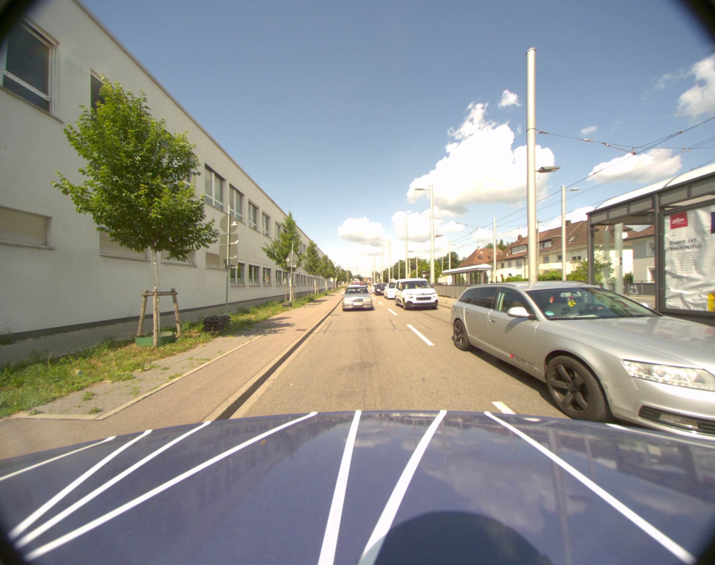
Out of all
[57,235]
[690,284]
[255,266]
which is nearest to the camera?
[690,284]

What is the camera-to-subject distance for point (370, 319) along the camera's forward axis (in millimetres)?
11561

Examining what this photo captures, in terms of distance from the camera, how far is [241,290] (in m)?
18.3

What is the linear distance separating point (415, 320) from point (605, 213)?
21.8 ft

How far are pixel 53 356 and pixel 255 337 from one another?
4.13 m

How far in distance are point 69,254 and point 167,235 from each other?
189 inches

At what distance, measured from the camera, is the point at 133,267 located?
30.8 ft

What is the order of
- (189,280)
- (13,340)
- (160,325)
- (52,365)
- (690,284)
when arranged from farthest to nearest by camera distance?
1. (189,280)
2. (160,325)
3. (13,340)
4. (52,365)
5. (690,284)

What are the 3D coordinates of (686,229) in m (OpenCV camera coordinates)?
(5.57, -0.94, 4.27)

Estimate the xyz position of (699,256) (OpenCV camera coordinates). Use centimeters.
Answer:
(559, -47, 412)

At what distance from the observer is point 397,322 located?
10.4 meters

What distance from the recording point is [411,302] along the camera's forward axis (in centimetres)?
1340

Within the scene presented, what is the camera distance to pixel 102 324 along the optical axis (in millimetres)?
8237

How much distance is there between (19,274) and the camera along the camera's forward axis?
20.4 feet

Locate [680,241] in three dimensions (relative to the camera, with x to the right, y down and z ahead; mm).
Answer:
(5572, -757, 4347)

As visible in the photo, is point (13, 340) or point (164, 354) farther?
point (13, 340)

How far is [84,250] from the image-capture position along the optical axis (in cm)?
776

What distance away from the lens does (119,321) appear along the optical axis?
880 cm

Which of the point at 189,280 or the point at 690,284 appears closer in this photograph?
the point at 690,284

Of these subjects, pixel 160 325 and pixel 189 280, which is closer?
pixel 160 325

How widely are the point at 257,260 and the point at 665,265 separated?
21977 mm

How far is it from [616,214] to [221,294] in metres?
17.5

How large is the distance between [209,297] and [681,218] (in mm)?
17295
